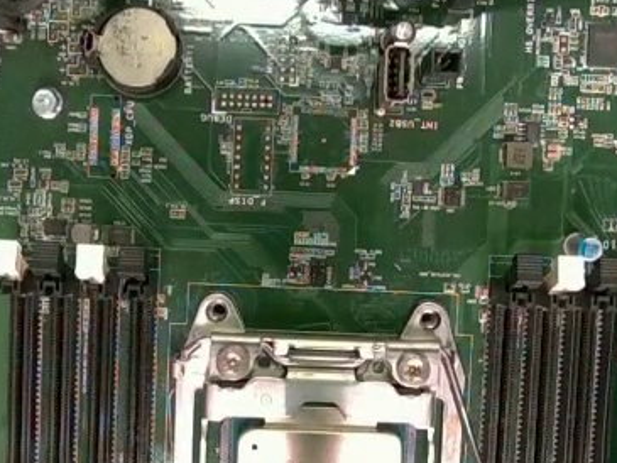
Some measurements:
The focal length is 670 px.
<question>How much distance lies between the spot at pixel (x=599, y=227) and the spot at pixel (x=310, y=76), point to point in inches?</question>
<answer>3.4 inches</answer>
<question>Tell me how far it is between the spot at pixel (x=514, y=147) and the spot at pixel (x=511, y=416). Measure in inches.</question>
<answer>2.8 inches</answer>
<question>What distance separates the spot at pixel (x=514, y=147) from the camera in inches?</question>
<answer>7.0 inches</answer>
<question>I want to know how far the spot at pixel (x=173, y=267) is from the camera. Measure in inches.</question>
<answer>6.9 inches</answer>
